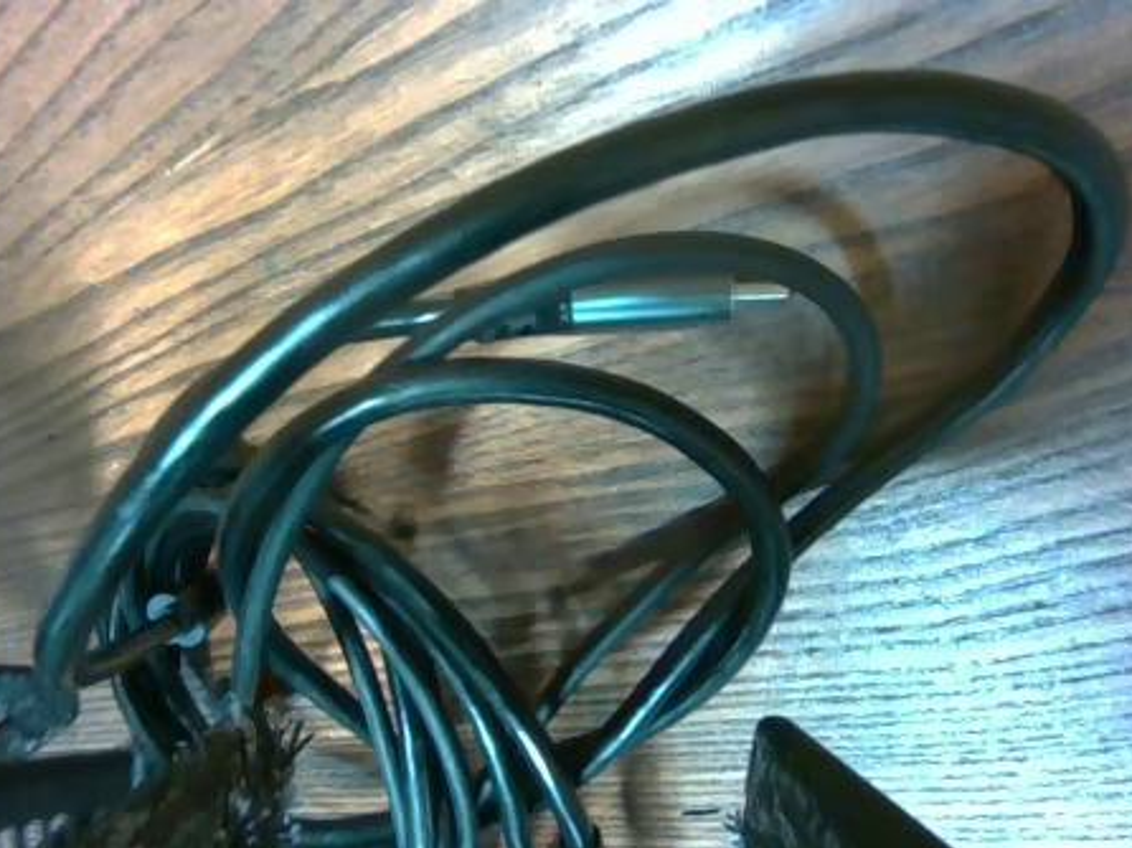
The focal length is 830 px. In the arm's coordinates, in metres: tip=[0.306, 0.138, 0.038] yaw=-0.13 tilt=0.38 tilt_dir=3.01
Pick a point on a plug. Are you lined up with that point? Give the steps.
Plug: at (676, 305)
Spot straight below the gripper: (637, 555)
Error right in the picture: about 0.006 m
Error up in the picture: about 0.045 m
Picture right, in the arm's axes = (cos(yaw), sin(yaw)) = (cos(-0.13), sin(-0.13)) = (0.992, -0.130)
Picture up, in the arm's axes = (-sin(yaw), cos(yaw)) = (0.130, 0.992)
Move = error right * picture right + error up * picture up = 0.006 * (0.992, -0.130) + 0.045 * (0.130, 0.992) = (0.012, 0.044) m
New position = tip + move = (0.306, 0.138) + (0.012, 0.044) = (0.318, 0.182) m
Length of the move = sqrt(0.012^2 + 0.044^2) = 0.046 m
Lined up (within 0.02 m)? 0.046 >= 0.02, so no
